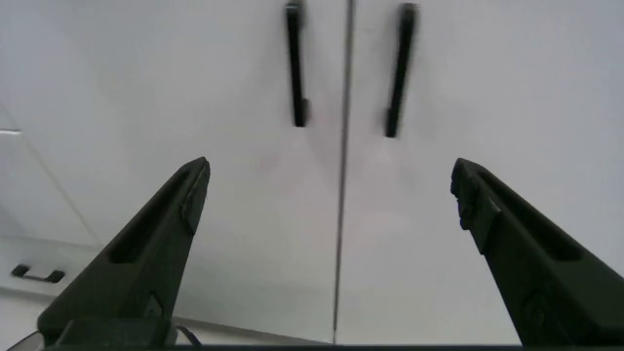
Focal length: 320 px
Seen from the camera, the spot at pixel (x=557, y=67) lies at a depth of 9.4 in.
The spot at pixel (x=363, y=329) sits 21.9 in from the camera.
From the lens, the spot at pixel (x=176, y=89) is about 12.0 in away.
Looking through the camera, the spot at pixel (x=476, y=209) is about 4.3 in away.
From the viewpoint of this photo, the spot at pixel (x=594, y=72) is 9.3 in away.
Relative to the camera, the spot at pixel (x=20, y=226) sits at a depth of 21.7 in.
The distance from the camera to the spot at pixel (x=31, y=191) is 18.4 in.
